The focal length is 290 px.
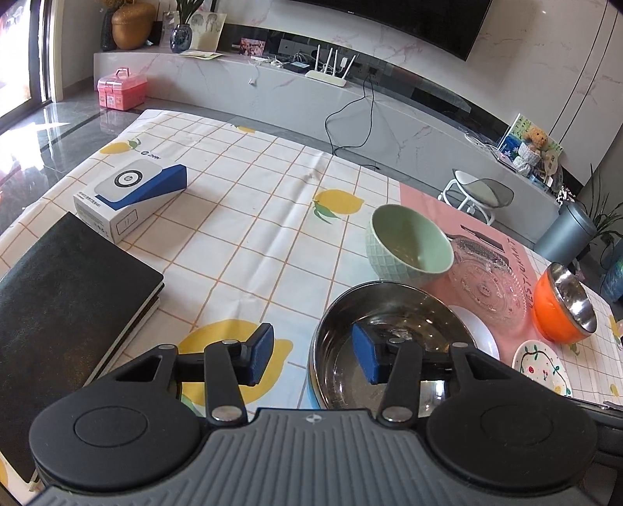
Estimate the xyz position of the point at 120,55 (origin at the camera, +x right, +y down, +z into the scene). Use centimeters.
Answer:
(-120.6, -128.3, 117.2)

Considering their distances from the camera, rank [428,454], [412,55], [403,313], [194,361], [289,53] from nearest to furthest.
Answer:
[428,454]
[194,361]
[403,313]
[412,55]
[289,53]

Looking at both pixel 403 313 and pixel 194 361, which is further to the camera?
pixel 403 313

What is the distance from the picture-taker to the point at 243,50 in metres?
1.329

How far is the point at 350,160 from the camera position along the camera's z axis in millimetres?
1335

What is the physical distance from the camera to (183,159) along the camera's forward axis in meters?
0.355

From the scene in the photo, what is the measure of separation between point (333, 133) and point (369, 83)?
36.4cm

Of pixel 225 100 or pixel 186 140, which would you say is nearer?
pixel 186 140

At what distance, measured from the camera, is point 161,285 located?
207 millimetres

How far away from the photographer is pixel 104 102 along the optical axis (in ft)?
3.877

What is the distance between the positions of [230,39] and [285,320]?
5.808 ft

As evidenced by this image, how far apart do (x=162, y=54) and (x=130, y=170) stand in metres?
1.533

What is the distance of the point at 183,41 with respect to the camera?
1179 mm

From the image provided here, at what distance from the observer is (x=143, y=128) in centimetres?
38.4

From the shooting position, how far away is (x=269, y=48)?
1307 millimetres

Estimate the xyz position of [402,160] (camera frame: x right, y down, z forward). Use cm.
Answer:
(45.0, -49.9, 135.6)

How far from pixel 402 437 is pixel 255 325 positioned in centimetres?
19.0
